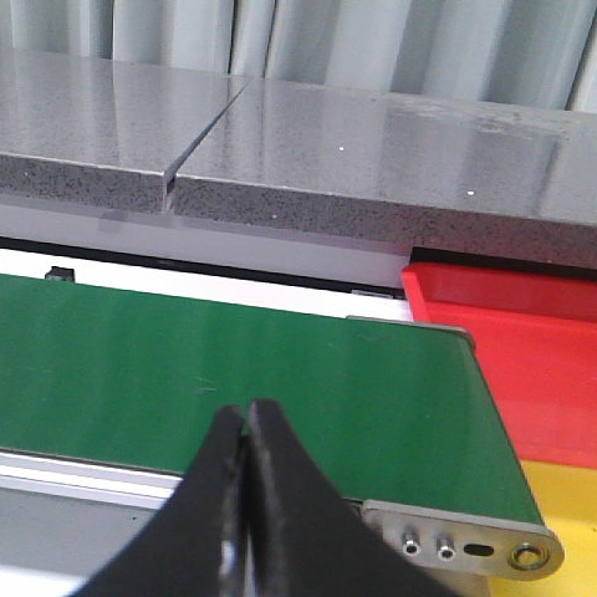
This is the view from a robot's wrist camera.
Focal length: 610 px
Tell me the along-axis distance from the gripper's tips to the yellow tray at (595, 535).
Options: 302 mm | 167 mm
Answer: 167 mm
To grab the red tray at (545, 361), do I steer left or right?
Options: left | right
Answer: right
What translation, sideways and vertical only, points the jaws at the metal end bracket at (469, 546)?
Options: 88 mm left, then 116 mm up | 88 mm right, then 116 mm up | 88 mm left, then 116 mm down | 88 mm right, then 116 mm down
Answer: 88 mm right, then 116 mm down
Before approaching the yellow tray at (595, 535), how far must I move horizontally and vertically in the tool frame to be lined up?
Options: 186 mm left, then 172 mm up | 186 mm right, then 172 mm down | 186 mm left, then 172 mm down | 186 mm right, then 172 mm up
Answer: 186 mm right, then 172 mm down
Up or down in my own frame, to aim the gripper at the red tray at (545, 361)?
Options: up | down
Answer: down
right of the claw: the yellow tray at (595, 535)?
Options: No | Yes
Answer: Yes
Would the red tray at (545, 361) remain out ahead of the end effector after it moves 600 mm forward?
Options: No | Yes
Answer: No
